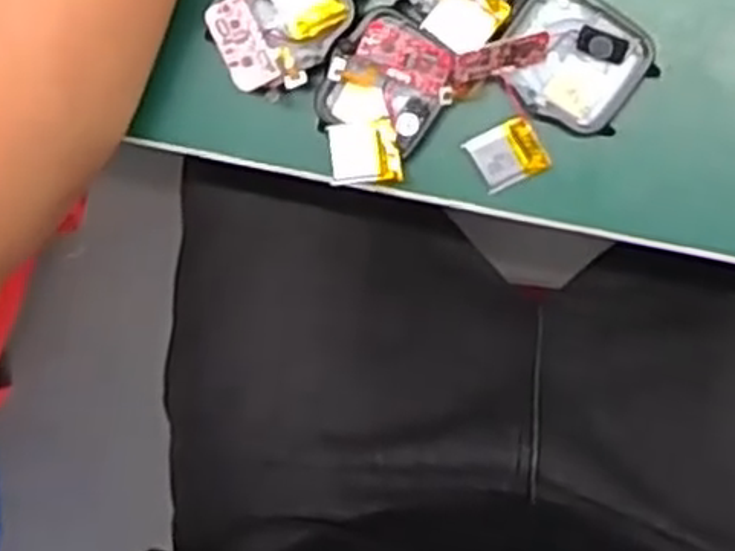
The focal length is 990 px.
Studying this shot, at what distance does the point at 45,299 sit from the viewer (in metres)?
1.14

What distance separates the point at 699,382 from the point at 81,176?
388 mm

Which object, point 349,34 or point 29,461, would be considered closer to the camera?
point 349,34

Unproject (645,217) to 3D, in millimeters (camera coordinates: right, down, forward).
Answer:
(90, -19, 319)

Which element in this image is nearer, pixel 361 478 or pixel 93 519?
pixel 361 478

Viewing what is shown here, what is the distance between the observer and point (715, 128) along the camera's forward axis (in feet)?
1.02

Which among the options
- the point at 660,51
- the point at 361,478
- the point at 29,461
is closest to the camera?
the point at 660,51

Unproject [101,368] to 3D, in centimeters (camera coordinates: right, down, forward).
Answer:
(-31.1, 10.9, 117.2)

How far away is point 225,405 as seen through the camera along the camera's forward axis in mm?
567

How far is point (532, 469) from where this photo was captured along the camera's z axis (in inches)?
21.16

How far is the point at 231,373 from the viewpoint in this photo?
569 millimetres

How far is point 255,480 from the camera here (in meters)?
0.54

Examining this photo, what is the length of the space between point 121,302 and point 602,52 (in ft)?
3.06

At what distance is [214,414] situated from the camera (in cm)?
57.2

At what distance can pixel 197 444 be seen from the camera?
1.911 feet

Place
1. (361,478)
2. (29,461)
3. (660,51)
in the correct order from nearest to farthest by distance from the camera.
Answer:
(660,51), (361,478), (29,461)

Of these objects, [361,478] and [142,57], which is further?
[361,478]

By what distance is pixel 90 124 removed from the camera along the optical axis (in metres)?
0.30

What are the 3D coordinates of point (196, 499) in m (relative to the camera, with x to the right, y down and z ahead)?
(-0.098, 0.128, 0.576)

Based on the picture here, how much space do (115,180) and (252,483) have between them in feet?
2.12

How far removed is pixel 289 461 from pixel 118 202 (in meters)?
0.65

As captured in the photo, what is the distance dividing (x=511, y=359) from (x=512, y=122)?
0.31 meters

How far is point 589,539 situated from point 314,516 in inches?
5.64
